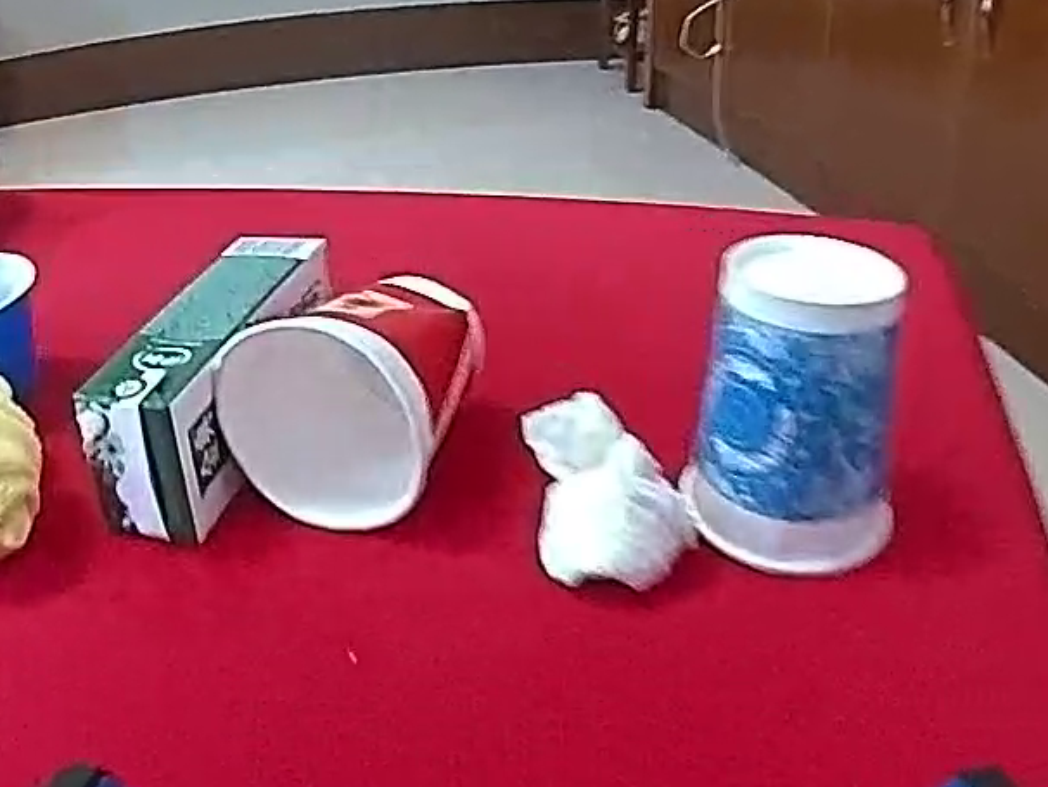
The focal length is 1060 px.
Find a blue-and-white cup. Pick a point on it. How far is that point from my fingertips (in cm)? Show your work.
Where the fingertips would meet: at (539, 775), depth ≈ 12.9 cm
Blue-and-white cup: at (789, 466), depth ≈ 30.1 cm
Forward = object depth - fingertip depth = 30.1 - 12.9 = 17.2 cm
Right of the fingertips ≈ 7.4 cm
Down from the fingertips ≈ -4.1 cm
Total distance = sqrt(forward^2 + right^2 + down^2) = sqrt(17.2^2 + 7.4^2 + (-4.1)^2) = 19.2 cm
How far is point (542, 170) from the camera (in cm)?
208.1
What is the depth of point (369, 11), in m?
2.628
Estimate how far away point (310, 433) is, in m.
0.326
